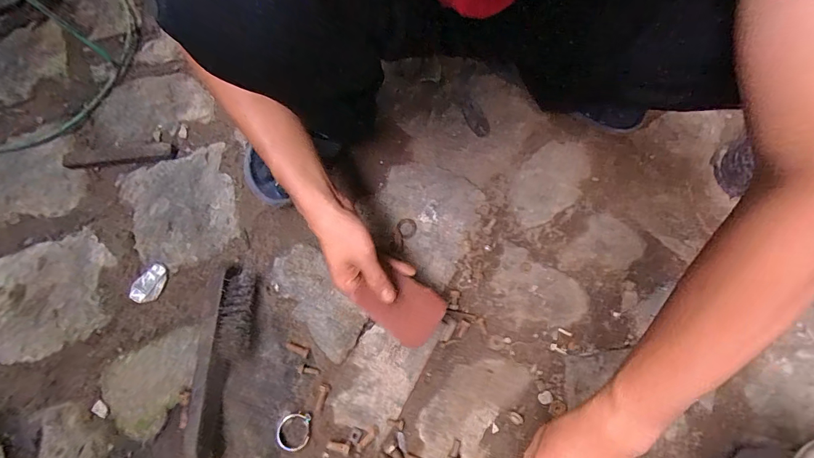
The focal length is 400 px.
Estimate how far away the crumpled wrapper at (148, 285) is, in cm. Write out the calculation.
Edge pixels: (166, 268), (133, 301)
True size ≈ 6.3 cm
Size in pixels = √((166 − 133)² + (301 − 268)²) = 47 px
Depth = focal length × true size / size in pixels = 400 × 6.3 / 47 = 53.6 cm
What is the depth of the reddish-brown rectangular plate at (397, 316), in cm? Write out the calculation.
Edge pixels: (362, 283), (430, 337)
True size ≈ 9.7 cm
Size in pixels = √((430 − 362)² + (337 − 283)²) = 87 px
Depth = focal length × true size / size in pixels = 400 × 9.7 / 87 = 44.6 cm
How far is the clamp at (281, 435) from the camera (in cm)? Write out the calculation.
Edge pixels: (293, 412), (293, 452)
True size ≈ 4.7 cm
Size in pixels = 452 − 412 = 40 px
Depth = focal length × true size / size in pixels = 400 × 4.7 / 40 = 47.0 cm
